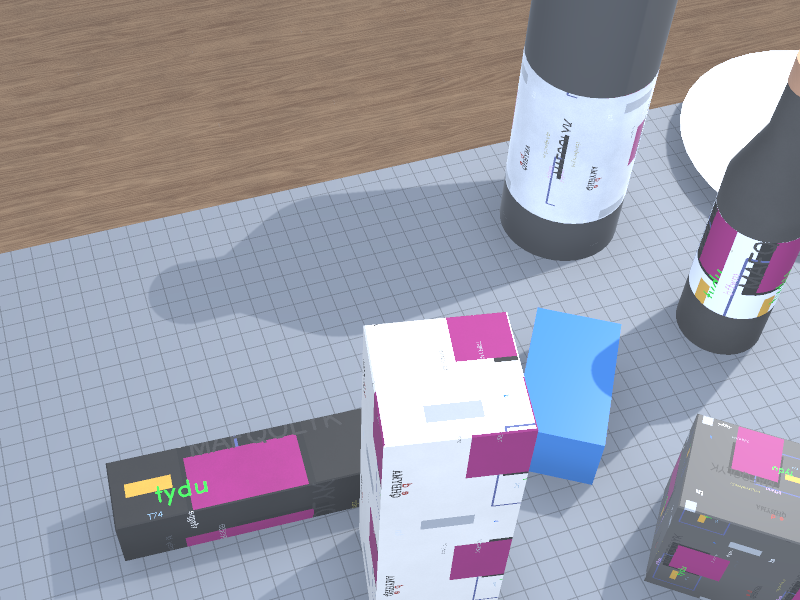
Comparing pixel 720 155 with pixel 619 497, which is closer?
pixel 619 497

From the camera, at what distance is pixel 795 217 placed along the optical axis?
68.6 centimetres

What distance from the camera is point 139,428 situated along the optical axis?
738 millimetres

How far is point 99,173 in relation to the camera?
80.64 inches

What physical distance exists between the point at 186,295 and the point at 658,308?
0.332m

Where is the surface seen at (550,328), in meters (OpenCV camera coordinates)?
(0.097, 0.018, 0.743)

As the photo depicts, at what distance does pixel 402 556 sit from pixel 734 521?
0.178 metres

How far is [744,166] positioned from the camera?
68.9 cm

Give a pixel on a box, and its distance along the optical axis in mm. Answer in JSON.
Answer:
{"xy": [442, 456], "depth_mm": 514}

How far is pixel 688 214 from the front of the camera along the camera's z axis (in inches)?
34.45

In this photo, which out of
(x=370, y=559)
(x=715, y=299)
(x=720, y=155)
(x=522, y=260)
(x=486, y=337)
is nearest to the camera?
(x=486, y=337)

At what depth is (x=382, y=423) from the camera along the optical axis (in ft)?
1.663

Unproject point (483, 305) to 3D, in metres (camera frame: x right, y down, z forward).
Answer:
(0.059, 0.004, 0.812)

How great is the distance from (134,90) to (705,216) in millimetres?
1543

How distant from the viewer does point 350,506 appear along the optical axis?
2.310ft

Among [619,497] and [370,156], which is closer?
[619,497]

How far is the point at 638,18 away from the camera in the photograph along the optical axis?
0.675 m

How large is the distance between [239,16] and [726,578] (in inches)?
75.25
